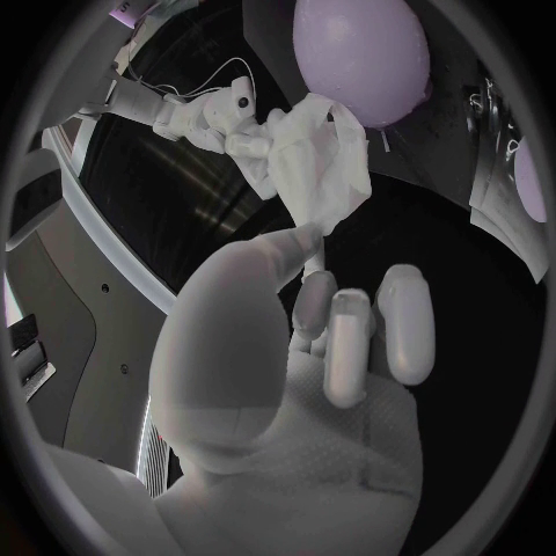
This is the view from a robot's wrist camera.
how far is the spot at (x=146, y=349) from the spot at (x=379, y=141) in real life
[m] 1.657 m
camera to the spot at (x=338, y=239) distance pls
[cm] 76.6 cm
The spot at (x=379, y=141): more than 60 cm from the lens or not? no
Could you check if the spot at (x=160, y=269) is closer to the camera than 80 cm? no
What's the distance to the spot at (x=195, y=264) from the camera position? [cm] 137.5 cm
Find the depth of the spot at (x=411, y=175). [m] 0.231 m
